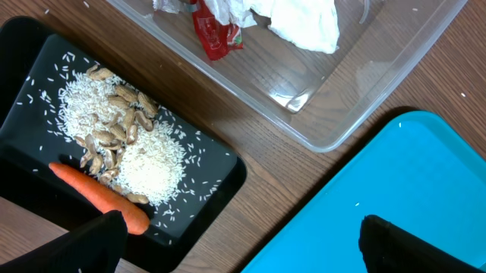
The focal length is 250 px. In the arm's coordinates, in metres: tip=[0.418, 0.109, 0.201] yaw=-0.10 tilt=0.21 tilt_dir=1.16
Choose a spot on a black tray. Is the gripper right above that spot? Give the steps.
Black tray: at (34, 48)
Going straight down, the gripper lands at: (232, 121)
Gap right in the picture ≈ -0.207 m
Gap up in the picture ≈ 0.080 m
Picture right, in the arm's axes = (cos(yaw), sin(yaw)) = (cos(-0.10), sin(-0.10)) = (0.995, -0.100)
Picture up, in the arm's axes = (-sin(yaw), cos(yaw)) = (0.100, 0.995)
Move = gap right · picture right + gap up · picture up = -0.207 · (0.995, -0.100) + 0.080 · (0.100, 0.995) = (-0.198, 0.100) m
New position = tip + move = (0.418, 0.109) + (-0.198, 0.100) = (0.220, 0.209) m
Distance to move = √((-0.198)² + 0.100²) = 0.222 m
Lined up (within 0.02 m)? 0.222 ≥ 0.02, so no
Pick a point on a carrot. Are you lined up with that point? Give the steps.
Carrot: at (103, 198)
Going straight down, the gripper lands at: (232, 121)
Gap right in the picture ≈ -0.155 m
Gap up in the picture ≈ -0.089 m
Picture right, in the arm's axes = (cos(yaw), sin(yaw)) = (cos(-0.10), sin(-0.10)) = (0.995, -0.100)
Picture up, in the arm's axes = (-sin(yaw), cos(yaw)) = (0.100, 0.995)
Move = gap right · picture right + gap up · picture up = -0.155 · (0.995, -0.100) + (-0.089) · (0.100, 0.995) = (-0.163, -0.073) m
New position = tip + move = (0.418, 0.109) + (-0.163, -0.073) = (0.255, 0.036) m
Distance to move = √((-0.163)² + (-0.073)²) = 0.179 m
Lined up (within 0.02 m)? 0.179 ≥ 0.02, so no
